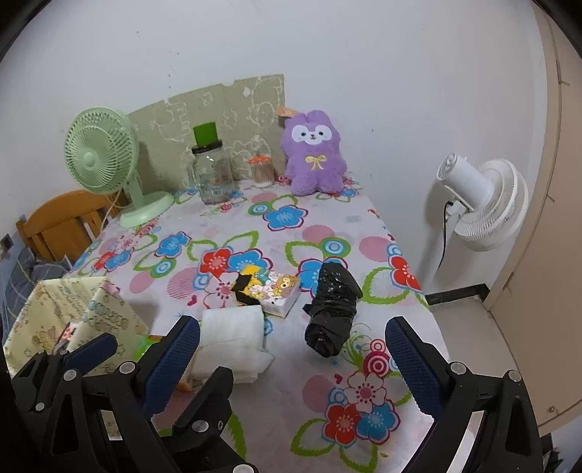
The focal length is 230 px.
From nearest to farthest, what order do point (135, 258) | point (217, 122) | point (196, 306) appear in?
point (196, 306), point (135, 258), point (217, 122)

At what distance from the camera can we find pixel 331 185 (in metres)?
0.494

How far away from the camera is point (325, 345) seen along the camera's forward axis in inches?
7.70

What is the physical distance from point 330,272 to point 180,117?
57.6cm

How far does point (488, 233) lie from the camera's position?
0.423m

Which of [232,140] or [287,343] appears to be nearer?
[287,343]

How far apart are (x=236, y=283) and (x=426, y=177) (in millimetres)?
664

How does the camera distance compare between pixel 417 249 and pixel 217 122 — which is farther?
pixel 417 249

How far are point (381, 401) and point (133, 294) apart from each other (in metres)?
0.364

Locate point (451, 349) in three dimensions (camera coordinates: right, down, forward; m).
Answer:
(0.754, 0.511, 0.805)

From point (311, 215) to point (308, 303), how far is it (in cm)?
20.6

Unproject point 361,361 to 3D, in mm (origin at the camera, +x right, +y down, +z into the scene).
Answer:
(70, 121, 198)

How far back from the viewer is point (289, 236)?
385 mm

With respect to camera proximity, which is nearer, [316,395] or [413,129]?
[316,395]

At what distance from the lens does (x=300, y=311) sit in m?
0.258

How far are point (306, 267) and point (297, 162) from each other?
26.7 centimetres

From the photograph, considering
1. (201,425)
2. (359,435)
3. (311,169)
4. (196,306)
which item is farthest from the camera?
(311,169)

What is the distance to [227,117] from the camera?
0.542m

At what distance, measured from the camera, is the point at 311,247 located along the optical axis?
0.355m

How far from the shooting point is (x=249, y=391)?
0.181 metres

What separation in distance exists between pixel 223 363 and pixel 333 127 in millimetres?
523

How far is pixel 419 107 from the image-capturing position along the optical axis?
1.690 ft

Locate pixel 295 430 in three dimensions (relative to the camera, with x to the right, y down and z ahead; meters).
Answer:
(0.004, 0.164, 0.147)
